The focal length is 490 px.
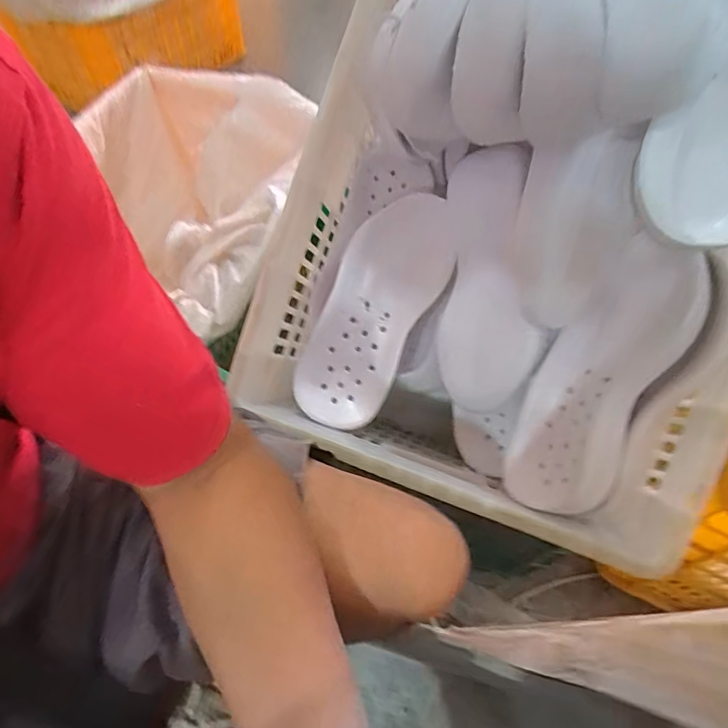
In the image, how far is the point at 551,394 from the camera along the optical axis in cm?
53.1

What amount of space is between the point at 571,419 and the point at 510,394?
0.261 feet

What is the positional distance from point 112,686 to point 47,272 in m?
0.317

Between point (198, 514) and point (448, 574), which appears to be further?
point (448, 574)

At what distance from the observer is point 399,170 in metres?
0.606

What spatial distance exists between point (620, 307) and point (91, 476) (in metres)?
0.497

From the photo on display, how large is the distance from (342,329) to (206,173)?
729mm

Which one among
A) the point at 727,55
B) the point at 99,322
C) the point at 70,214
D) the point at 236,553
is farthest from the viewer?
the point at 727,55

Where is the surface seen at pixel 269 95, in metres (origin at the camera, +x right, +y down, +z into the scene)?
(-0.193, -0.550, 1.002)

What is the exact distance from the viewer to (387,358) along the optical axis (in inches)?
23.23

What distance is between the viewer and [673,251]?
0.452 metres

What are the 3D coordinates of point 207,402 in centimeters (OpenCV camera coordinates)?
(-9.2, 2.3, 28.8)

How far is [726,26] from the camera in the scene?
0.441 metres

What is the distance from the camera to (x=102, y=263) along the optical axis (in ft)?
0.704

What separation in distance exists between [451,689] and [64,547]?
1.325 ft

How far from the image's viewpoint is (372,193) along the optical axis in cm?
65.2

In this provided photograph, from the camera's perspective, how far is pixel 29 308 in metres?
0.191

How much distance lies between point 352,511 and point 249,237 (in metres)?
0.571

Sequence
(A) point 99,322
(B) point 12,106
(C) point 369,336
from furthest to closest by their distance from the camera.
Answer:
1. (C) point 369,336
2. (A) point 99,322
3. (B) point 12,106

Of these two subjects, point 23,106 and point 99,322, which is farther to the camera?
point 99,322

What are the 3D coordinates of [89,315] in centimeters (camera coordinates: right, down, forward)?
(-12.0, -2.1, 21.3)

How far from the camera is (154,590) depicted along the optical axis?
0.344 meters
